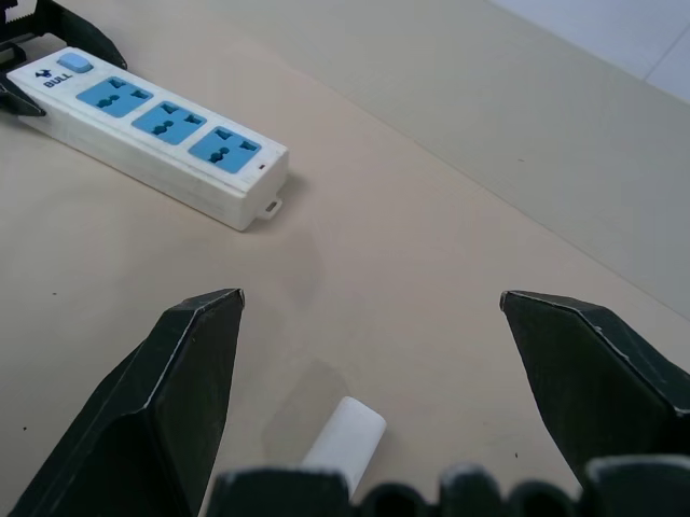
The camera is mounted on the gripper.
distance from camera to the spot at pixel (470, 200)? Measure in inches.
14.4 in.
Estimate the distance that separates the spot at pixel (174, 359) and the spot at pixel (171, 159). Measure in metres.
0.211 m.
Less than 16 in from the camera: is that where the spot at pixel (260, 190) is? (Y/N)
Y.
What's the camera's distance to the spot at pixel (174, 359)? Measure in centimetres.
6.5 cm.
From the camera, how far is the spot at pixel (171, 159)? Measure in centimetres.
24.9 cm.
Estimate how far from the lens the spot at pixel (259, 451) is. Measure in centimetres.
20.3 cm.
